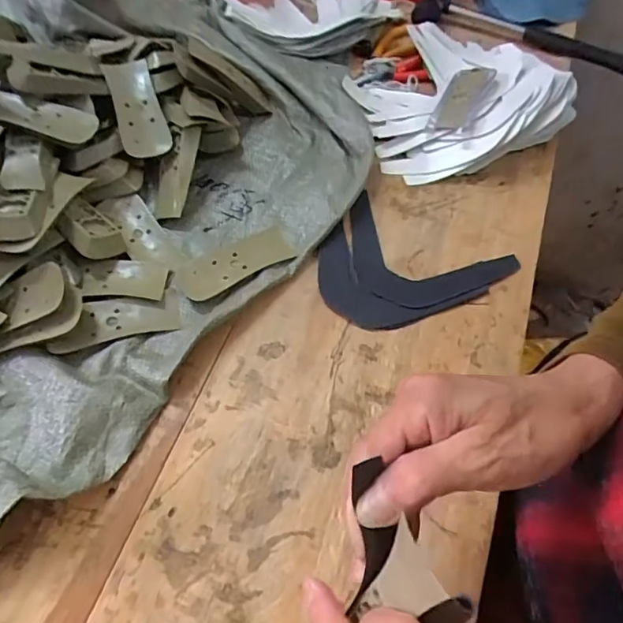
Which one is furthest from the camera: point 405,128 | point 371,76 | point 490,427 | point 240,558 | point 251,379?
point 371,76

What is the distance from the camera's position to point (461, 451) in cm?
21.8

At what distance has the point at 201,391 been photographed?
405mm

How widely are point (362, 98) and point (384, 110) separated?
0.091ft

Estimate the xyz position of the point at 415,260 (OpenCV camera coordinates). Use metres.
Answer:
(0.095, -0.047, 0.465)

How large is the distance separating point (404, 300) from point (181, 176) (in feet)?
0.780

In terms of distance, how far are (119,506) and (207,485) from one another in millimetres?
63

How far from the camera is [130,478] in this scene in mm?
372

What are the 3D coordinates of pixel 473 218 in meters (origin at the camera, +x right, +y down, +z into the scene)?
(0.159, -0.092, 0.497)

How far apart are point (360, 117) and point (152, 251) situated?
0.258 m

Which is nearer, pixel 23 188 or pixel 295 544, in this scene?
pixel 295 544

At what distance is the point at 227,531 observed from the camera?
352 millimetres

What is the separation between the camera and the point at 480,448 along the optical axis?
217 millimetres

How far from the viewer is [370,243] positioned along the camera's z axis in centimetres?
48.1

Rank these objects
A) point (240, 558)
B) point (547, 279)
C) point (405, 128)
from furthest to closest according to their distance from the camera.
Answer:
point (547, 279), point (405, 128), point (240, 558)

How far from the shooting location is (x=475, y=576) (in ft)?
1.113

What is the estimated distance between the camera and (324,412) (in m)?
0.394

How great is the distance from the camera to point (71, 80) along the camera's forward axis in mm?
471

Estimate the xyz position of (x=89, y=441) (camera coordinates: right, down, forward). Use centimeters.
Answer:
(-16.3, 9.6, 37.2)

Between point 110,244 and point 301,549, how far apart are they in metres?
0.297

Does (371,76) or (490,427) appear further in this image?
(371,76)

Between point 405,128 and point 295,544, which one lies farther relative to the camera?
point 405,128

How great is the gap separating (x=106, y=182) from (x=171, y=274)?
0.394 feet
